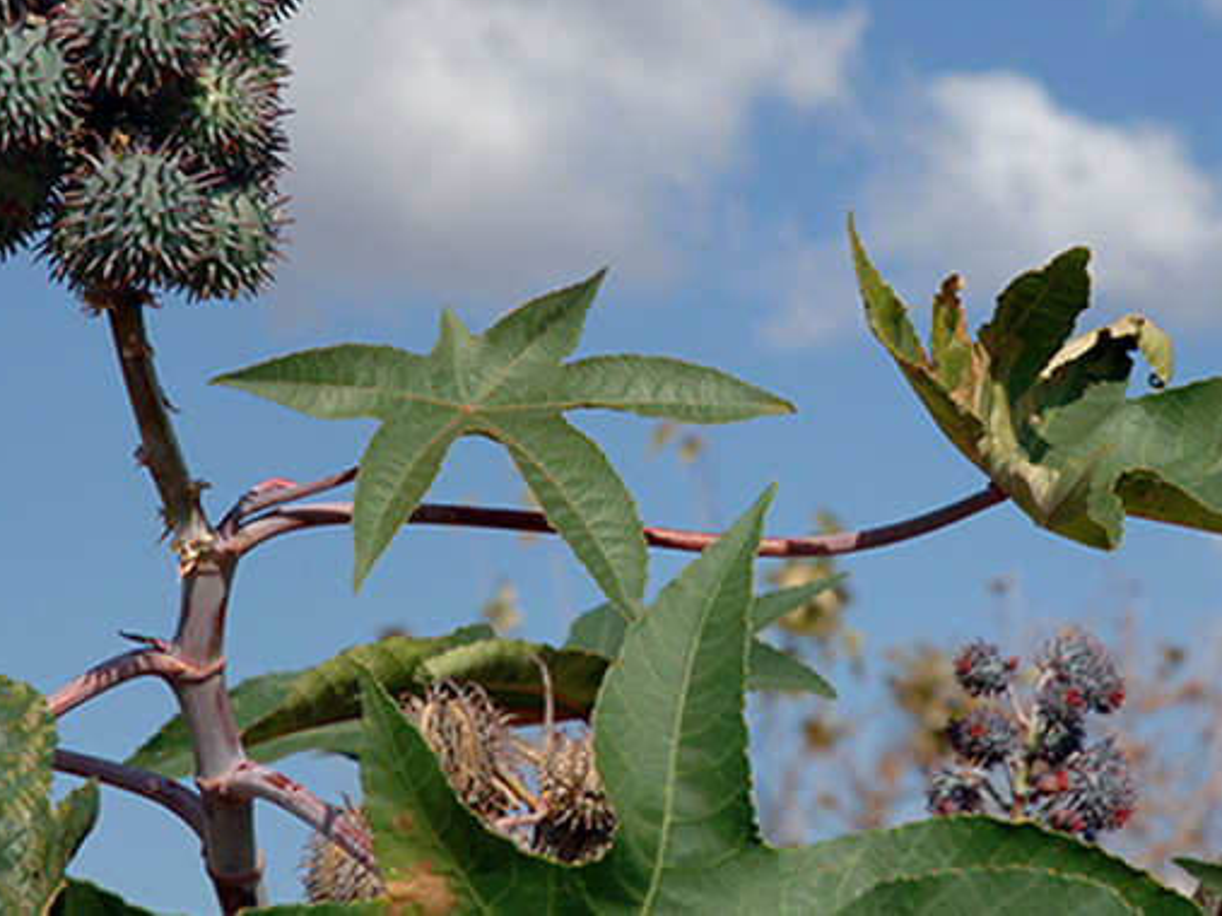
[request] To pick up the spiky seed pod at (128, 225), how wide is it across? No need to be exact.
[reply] 2 cm
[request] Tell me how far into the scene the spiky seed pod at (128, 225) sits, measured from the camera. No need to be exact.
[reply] 42 cm
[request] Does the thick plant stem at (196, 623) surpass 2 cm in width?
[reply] No
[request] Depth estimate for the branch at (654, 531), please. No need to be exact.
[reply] 43 cm
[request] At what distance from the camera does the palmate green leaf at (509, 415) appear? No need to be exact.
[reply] 41 cm
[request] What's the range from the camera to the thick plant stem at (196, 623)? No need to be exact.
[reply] 43 cm
